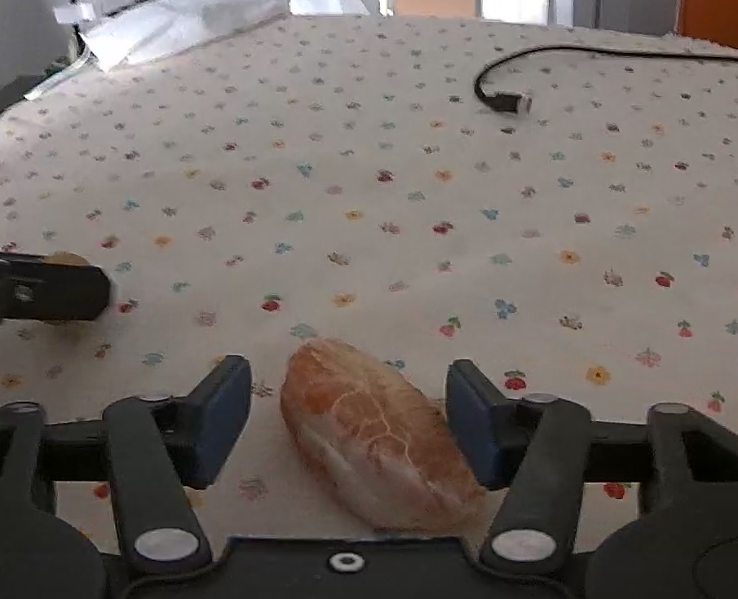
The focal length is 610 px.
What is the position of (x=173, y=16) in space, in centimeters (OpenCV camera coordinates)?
(-14.7, -20.9, 40.2)

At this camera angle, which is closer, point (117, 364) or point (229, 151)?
point (117, 364)

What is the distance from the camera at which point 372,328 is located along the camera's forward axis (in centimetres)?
19.7

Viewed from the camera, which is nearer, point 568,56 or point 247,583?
point 247,583

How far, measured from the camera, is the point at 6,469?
0.067 meters

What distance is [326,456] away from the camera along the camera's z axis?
0.146m

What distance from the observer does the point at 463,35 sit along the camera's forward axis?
395mm

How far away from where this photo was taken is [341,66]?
1.203 ft

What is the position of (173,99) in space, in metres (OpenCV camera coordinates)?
(-0.123, -0.124, 0.354)

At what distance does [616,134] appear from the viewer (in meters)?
0.277

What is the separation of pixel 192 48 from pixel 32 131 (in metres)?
0.142

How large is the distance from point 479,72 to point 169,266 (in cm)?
21.4

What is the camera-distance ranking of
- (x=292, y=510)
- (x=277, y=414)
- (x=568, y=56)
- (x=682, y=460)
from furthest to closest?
(x=568, y=56) → (x=277, y=414) → (x=292, y=510) → (x=682, y=460)

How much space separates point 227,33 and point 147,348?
1.053 ft

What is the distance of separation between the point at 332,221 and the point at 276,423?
9.8 centimetres

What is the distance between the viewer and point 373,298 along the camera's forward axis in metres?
0.208

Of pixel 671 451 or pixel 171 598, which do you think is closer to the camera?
pixel 171 598

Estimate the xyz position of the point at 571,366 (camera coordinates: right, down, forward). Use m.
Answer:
(0.061, 0.021, 0.178)

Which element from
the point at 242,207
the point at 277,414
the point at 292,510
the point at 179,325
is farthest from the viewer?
the point at 242,207

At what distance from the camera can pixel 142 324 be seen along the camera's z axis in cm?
20.7

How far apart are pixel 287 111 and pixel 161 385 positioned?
0.192 m

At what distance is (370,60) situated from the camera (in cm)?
36.9

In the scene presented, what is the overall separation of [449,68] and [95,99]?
0.788 feet
